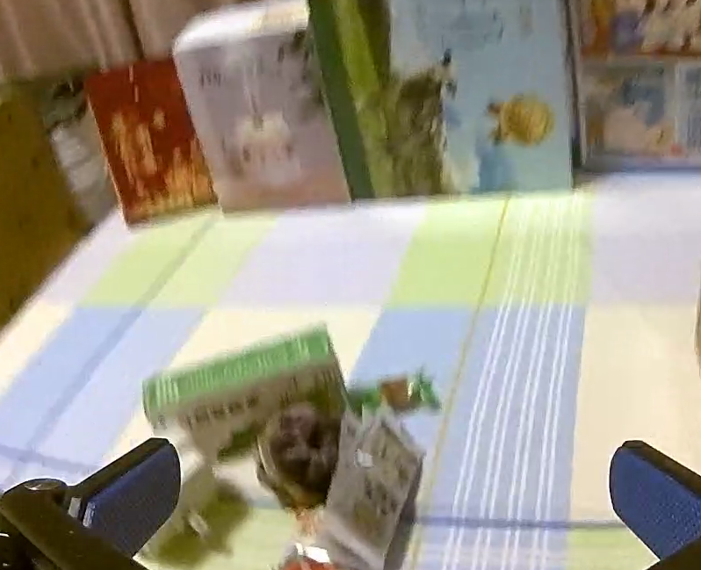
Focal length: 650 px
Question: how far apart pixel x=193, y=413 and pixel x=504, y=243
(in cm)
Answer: approx. 28.3 cm

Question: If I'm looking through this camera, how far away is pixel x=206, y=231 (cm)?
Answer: approx. 64.0 cm

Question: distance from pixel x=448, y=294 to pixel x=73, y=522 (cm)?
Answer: approx. 41.8 cm

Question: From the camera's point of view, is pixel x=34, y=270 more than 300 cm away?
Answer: no

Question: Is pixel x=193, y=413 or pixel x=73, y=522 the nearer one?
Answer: pixel x=73, y=522

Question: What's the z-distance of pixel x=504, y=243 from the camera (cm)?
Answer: approx. 51.6 cm

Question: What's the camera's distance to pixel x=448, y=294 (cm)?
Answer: approx. 48.0 cm

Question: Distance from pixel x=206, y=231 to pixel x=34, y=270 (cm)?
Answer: approx. 83.5 cm

